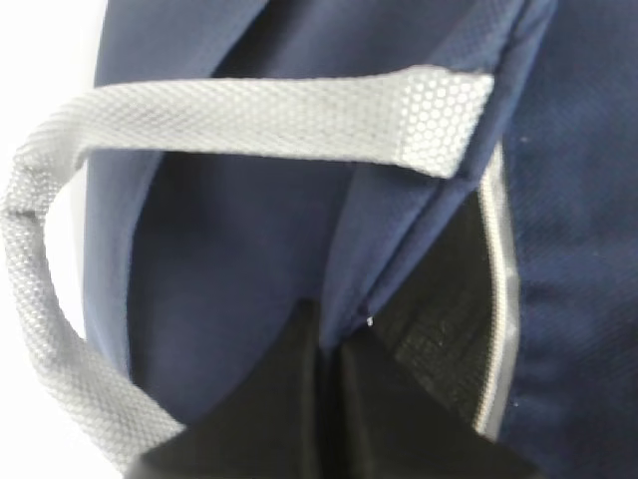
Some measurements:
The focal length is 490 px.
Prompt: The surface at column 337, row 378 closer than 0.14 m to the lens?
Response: yep

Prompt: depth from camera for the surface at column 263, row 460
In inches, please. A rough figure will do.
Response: Its depth is about 2 in.

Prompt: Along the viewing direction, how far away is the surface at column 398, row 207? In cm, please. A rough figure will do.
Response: The camera is 10 cm from the surface at column 398, row 207.

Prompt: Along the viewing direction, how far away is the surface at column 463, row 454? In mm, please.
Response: The surface at column 463, row 454 sits about 60 mm away.

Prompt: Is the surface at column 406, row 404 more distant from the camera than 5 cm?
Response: yep

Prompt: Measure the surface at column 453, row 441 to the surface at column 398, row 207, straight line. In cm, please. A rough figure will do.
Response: approx 5 cm

